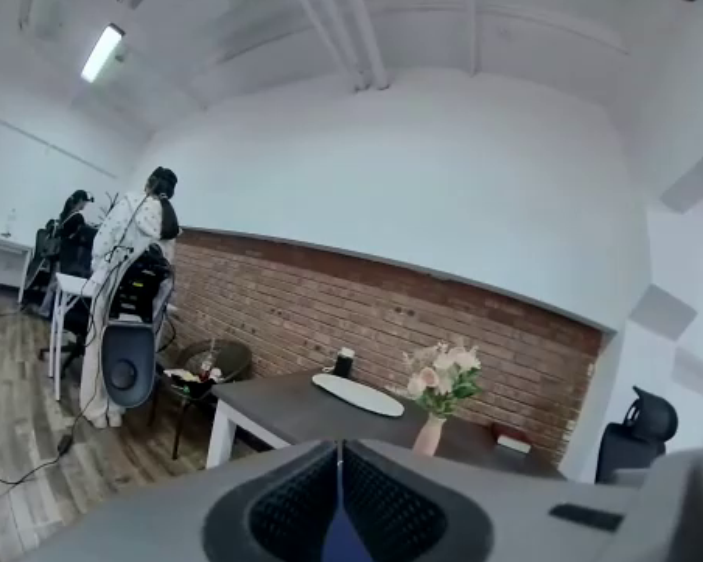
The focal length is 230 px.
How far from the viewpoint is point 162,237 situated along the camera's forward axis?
992 mm

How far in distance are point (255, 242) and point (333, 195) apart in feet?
2.228

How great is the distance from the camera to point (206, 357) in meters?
1.370

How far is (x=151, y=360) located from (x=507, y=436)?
1.717m

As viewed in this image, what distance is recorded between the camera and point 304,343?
4.470ft

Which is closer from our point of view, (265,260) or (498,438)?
(498,438)

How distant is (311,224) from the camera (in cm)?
138.5

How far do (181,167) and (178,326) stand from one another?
66.21 inches

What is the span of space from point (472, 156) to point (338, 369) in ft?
4.436

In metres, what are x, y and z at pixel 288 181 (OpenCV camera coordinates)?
(-0.409, -0.676, 1.518)

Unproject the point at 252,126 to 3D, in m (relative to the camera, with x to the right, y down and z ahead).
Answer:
(-0.814, -1.359, 1.802)

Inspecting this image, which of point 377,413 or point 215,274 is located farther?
point 215,274

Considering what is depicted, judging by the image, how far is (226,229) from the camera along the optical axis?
161.7cm

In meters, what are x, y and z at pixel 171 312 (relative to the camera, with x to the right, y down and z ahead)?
(-1.592, 0.226, 1.745)

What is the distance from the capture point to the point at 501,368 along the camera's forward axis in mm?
1022

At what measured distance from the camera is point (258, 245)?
1.630m

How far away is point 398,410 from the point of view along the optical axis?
0.826m

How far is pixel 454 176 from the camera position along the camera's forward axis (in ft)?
3.907

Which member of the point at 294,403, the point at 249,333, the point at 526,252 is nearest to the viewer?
the point at 294,403

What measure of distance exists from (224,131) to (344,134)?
1.325 m

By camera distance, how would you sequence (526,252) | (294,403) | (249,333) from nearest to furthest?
(294,403) < (526,252) < (249,333)

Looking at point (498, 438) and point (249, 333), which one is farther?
point (249, 333)

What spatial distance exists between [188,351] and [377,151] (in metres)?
1.801
